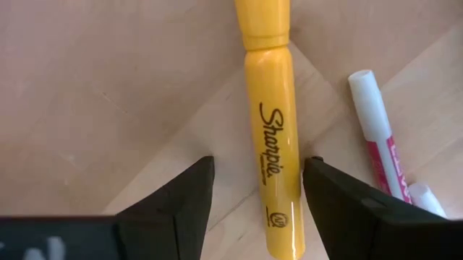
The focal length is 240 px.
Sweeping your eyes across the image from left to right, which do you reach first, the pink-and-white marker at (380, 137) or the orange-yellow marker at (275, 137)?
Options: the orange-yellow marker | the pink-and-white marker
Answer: the orange-yellow marker
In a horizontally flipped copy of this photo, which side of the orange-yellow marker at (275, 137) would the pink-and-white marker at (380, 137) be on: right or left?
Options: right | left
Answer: left
